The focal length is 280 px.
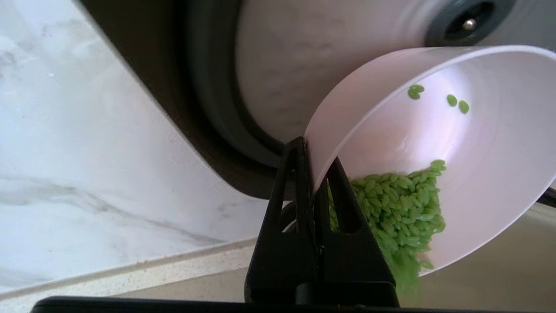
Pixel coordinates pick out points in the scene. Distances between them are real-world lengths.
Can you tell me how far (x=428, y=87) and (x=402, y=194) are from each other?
0.228 feet

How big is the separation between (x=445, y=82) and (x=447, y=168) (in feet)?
0.20

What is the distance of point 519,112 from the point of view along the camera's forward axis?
0.14 meters

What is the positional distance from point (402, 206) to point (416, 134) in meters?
0.05

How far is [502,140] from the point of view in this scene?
0.15 meters

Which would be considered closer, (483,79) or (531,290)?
(483,79)

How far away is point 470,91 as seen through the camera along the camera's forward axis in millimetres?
152

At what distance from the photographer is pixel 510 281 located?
25.8 centimetres

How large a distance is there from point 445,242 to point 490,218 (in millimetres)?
29

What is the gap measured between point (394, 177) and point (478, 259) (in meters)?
0.17

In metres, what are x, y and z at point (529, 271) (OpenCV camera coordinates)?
(0.221, 0.098, 0.248)

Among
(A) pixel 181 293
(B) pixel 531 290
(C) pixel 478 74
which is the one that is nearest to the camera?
(C) pixel 478 74

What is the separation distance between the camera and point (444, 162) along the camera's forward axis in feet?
0.61

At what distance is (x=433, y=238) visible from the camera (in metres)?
0.18

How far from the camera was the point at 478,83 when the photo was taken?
14.5 centimetres

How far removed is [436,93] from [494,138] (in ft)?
0.13

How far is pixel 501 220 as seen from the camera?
0.511 ft

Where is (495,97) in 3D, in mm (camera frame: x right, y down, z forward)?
(112, -32, 145)

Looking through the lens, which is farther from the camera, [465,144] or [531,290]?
[531,290]

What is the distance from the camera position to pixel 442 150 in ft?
0.60

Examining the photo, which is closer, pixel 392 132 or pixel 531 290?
pixel 392 132

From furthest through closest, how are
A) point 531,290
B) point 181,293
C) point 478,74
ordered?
point 181,293 → point 531,290 → point 478,74

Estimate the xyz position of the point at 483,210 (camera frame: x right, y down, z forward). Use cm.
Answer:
(12.0, 2.9, 16.5)
